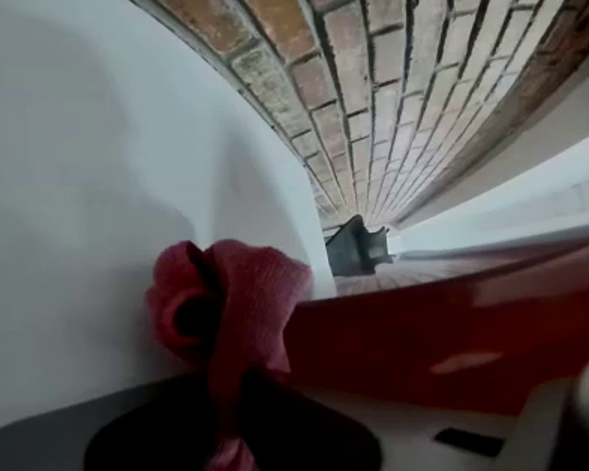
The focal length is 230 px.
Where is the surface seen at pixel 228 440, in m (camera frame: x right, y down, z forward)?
(-0.025, 0.097, 0.079)

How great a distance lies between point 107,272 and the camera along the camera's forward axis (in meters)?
0.070

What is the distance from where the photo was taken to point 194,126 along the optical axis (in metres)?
0.162

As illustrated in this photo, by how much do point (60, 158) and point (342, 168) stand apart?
0.718m

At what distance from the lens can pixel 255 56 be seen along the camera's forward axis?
0.235 meters

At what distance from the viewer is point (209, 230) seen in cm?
14.7

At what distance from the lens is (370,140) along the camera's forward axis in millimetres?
554

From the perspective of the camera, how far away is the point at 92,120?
76 mm

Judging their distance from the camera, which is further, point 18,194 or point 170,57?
point 170,57

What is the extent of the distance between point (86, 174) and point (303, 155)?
517 mm

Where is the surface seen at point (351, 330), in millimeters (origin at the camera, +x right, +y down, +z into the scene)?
(27, 42, 99)

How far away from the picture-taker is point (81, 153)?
2.72 inches

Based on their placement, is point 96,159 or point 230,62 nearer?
point 96,159

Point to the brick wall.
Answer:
[390, 54]

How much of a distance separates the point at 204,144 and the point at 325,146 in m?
0.413

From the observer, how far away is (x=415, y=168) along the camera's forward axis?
87.7 centimetres

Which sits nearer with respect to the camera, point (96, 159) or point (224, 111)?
point (96, 159)

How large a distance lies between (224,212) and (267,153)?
0.188 meters

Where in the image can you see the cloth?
[234, 300]
